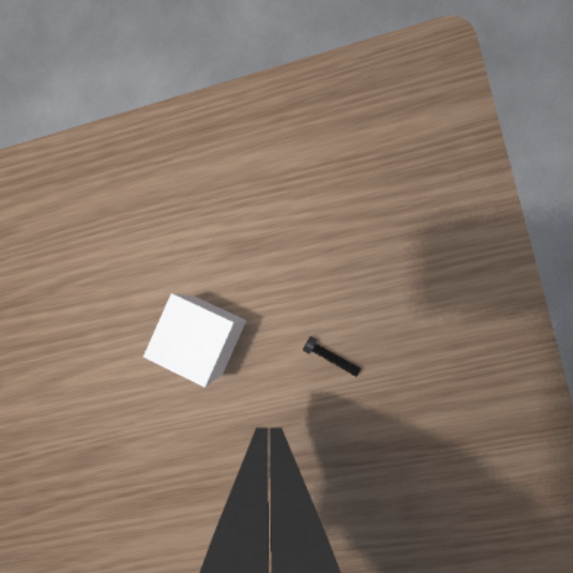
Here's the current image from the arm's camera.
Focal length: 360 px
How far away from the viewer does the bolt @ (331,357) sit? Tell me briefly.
The z-distance from the camera to the bolt @ (331,357) is 19.3 cm.
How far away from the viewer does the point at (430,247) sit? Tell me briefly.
The z-distance from the camera to the point at (430,247) is 20.0 cm.
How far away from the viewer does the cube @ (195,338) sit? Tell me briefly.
The z-distance from the camera to the cube @ (195,338) is 17.0 cm.
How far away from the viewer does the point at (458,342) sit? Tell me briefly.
The z-distance from the camera to the point at (458,342) is 19.6 cm.
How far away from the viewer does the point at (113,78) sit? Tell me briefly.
The z-distance from the camera to the point at (113,78) is 22.1 cm.
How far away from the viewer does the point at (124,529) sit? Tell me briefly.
The z-distance from the camera to the point at (124,529) is 20.0 cm.
